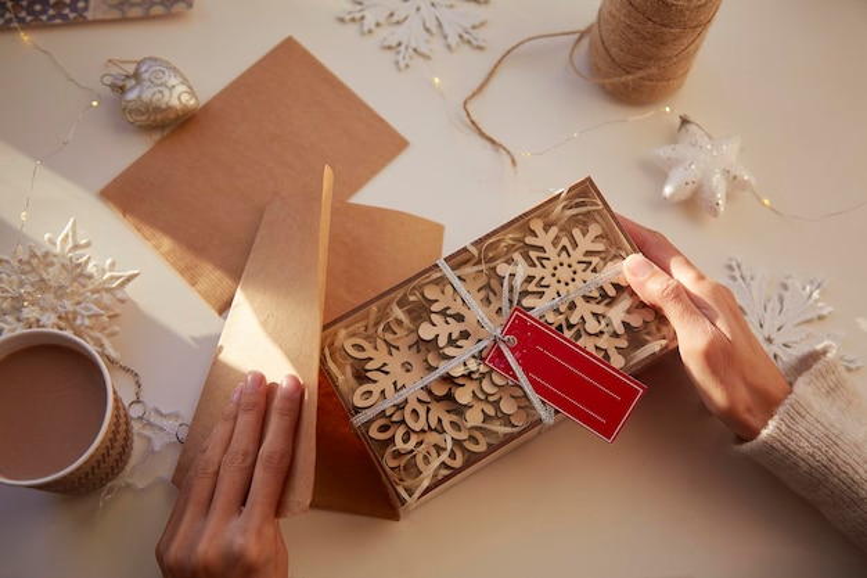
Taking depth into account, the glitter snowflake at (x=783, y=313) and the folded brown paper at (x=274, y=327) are 14 inches apart.
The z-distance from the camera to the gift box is 24 inches.
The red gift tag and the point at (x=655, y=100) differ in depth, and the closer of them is the red gift tag.
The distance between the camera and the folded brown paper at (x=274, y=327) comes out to 25 inches.
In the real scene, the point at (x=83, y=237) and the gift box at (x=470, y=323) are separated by 11 inches, point to point.
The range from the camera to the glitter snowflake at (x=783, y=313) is 28 inches.
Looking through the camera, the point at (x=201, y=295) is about 27 inches away.
